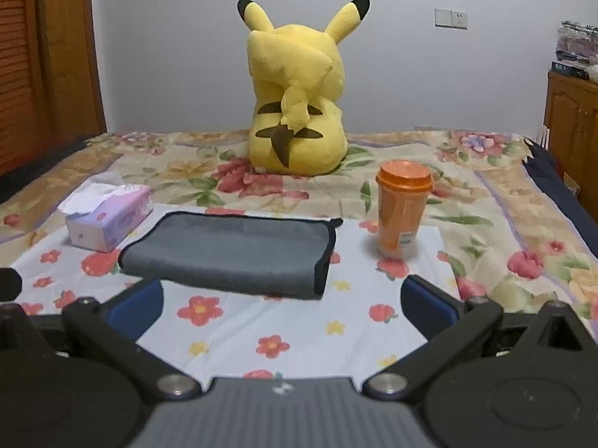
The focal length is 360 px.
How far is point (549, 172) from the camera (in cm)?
79.6
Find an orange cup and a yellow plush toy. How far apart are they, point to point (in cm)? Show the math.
Orange cup: pixel (405, 183), depth: about 45.7 cm
Yellow plush toy: pixel (297, 69), depth: about 73.0 cm
Difference in the image plane: about 28.4 cm
Depth difference = 73.0 - 45.7 = 27.3 cm
Total distance = sqrt(difference in the image plane^2 + depth difference^2) = sqrt(28.4^2 + 27.3^2) = 39.4 cm
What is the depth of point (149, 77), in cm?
186.4
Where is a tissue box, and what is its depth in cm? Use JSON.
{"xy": [99, 229], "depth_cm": 51.2}
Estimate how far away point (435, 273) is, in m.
0.472
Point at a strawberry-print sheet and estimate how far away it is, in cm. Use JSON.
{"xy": [353, 333], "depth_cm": 38.4}
